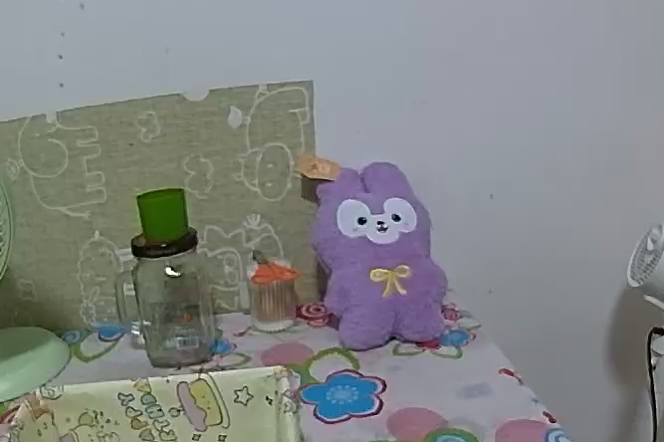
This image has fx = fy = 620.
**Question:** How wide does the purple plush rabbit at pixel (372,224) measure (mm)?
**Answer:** About 117 mm.

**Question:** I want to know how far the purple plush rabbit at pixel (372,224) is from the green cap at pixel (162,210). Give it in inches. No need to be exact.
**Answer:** Close to 9 in.

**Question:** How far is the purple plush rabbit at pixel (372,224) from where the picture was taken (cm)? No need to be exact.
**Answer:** Its depth is about 67 cm.

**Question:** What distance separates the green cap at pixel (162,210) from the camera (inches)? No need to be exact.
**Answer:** I'd estimate 24 in.

